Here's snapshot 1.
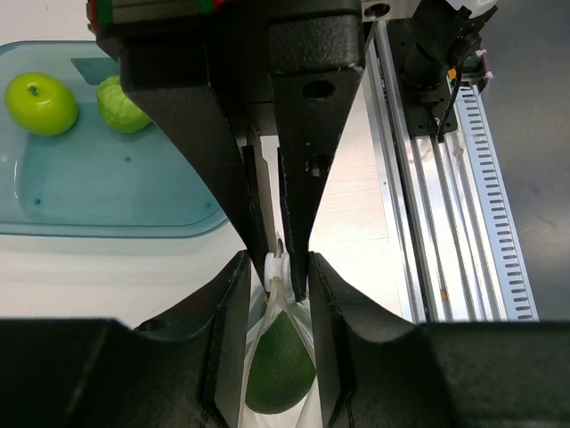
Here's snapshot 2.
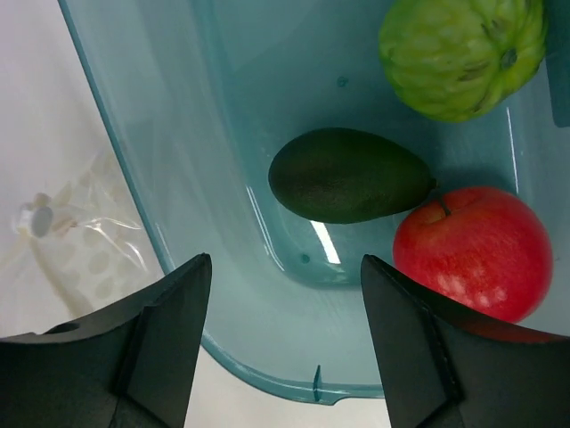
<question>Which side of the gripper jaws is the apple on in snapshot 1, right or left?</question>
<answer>left</answer>
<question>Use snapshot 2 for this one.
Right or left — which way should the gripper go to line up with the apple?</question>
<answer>right</answer>
